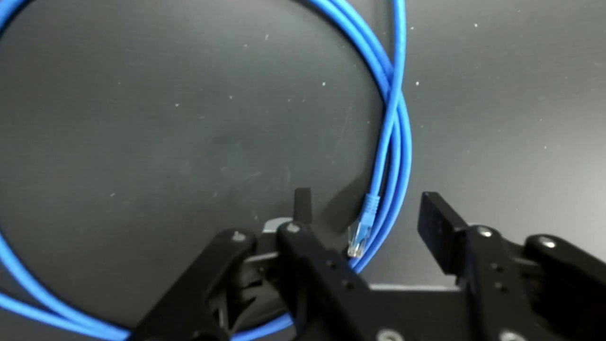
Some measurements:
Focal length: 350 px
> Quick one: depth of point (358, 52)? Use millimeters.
196 mm.
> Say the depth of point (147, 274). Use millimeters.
219 mm.
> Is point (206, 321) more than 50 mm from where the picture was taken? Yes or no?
Yes.
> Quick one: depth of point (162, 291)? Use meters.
0.224 m.
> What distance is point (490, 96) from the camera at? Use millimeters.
216 mm.
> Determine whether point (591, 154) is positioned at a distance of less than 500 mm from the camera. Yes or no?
Yes.
